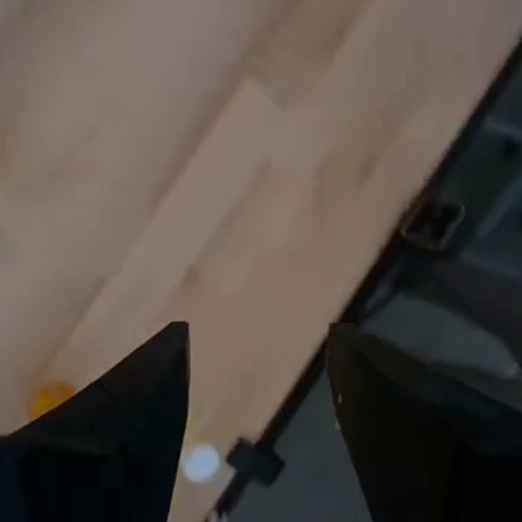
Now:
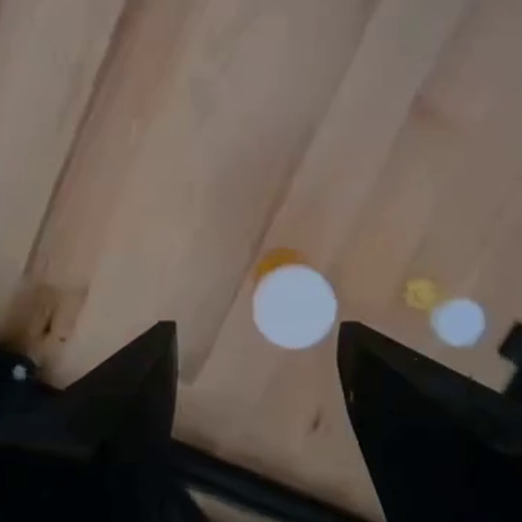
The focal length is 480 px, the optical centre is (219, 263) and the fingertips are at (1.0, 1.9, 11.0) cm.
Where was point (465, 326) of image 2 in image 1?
[205, 468]
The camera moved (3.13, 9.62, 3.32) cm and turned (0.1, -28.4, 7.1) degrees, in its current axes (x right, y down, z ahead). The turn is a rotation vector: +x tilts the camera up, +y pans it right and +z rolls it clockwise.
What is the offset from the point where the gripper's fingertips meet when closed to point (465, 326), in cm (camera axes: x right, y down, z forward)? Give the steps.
Match in image 1: (205, 468)
Lens distortion: small
Without the rotation = (205, 468) rotated by (-0.1, 28.4, -7.1) degrees = (491, 481)
Parallax in y = 481 - 326 = 155 px
Pixels from centre = 481 - 263 = 218 px
Depth = (focal length * move down - pixels from centre * move ahead) / parallax = (480 * 9.62 - 218 * 3.32) / 155 = (4617.6 - 723.76) / 155 = 3893.84 / 155 = 25.1 cm
Right of the camera = (x - centre x) * depth / focal length = (465 - 219) * 25.1 / 480 = 12.9 cm
Down from the camera = (y - centre y) * depth / focal length = (326 - 263) * 25.1 / 480 = 3.3 cm
Offset = (right, down, depth) - fingertips = (12.9, 3.3, 25.1) - (1.0, 1.9, 11.0) = (11.9, 1.4, 14.1) cm
Would the fingertips close on that exact spot? no
